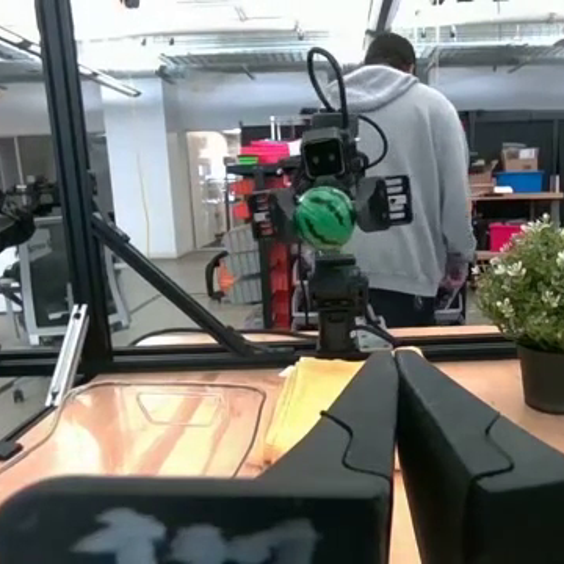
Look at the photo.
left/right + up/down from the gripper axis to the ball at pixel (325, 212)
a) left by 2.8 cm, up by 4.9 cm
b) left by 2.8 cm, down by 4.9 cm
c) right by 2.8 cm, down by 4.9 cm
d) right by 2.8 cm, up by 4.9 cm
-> b
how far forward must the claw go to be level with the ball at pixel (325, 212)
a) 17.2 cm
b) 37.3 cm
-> b
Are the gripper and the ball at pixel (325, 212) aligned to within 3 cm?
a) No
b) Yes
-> a
